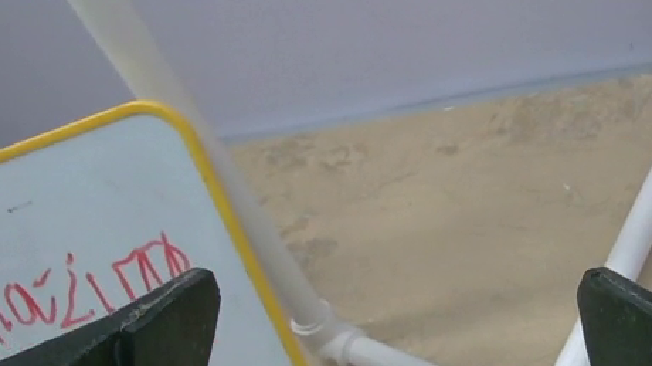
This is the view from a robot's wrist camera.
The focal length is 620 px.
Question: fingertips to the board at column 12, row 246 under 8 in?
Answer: Nope

